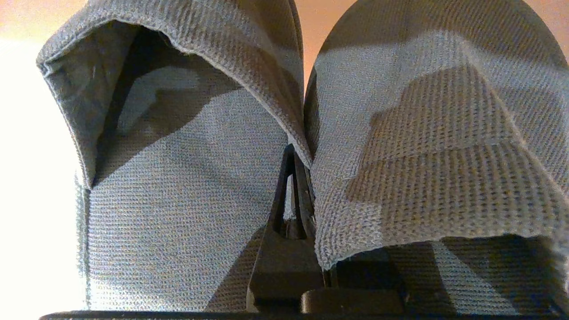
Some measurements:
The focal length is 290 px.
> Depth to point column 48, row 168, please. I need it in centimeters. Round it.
The camera is 34 centimeters from point column 48, row 168.
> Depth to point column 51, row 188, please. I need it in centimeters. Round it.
The camera is 34 centimeters from point column 51, row 188.
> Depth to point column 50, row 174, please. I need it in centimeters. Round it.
The camera is 34 centimeters from point column 50, row 174.
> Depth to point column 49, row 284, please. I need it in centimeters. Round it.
The camera is 33 centimeters from point column 49, row 284.
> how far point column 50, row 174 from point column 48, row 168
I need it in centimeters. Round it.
I'd say 1 centimeter.
